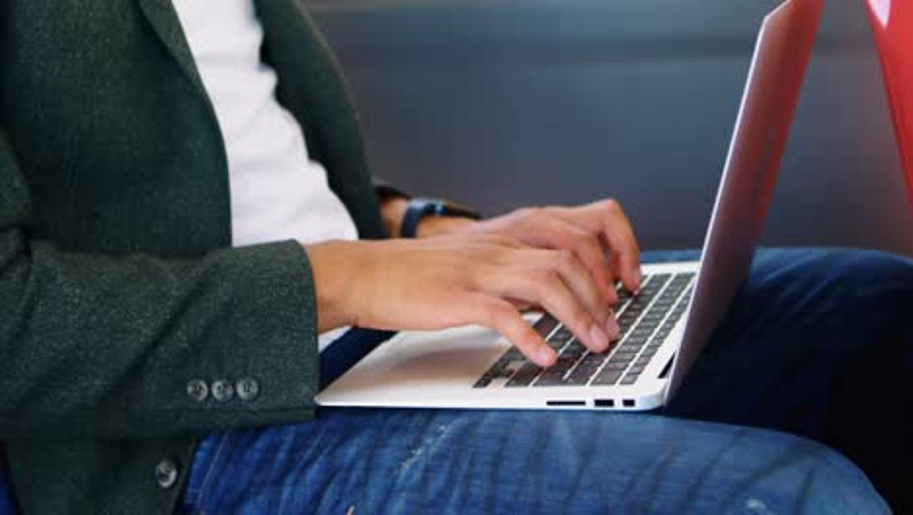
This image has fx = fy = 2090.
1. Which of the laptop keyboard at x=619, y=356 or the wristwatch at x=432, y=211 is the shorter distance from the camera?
the laptop keyboard
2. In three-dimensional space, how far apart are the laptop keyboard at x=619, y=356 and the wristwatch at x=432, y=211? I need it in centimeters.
about 42.2 cm
